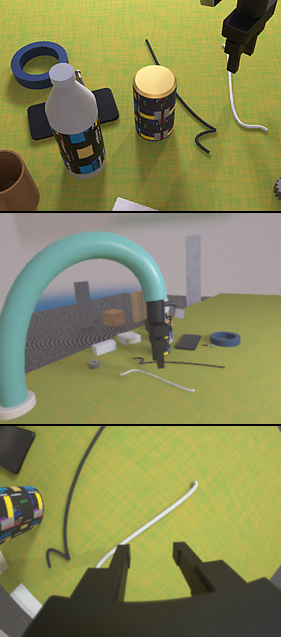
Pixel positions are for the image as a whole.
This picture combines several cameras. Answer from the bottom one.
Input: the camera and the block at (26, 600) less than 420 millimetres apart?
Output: yes
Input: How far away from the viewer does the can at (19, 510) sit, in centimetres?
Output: 10.4 centimetres
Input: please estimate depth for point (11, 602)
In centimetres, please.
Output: 98.0 centimetres
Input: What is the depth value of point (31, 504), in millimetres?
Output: 125 millimetres
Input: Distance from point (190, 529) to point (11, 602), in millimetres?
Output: 2166 millimetres
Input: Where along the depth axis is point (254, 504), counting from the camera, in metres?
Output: 0.176 metres
